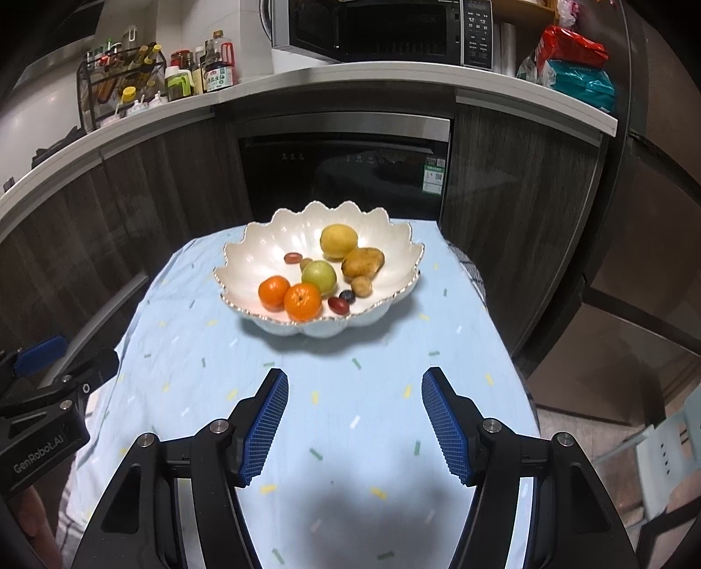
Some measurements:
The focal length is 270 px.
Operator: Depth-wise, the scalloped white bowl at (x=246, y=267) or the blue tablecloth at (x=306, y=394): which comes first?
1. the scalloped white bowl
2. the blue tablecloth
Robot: 2
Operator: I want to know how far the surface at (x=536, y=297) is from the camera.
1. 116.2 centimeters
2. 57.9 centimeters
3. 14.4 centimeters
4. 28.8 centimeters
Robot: 2
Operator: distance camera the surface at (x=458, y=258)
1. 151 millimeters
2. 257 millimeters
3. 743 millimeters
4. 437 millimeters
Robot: 4
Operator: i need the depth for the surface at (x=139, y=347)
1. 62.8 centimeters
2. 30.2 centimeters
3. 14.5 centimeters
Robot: 2
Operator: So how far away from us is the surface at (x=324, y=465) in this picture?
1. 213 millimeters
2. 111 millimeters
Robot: 1
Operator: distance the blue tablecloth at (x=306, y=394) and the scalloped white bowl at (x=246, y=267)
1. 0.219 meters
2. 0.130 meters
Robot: 1
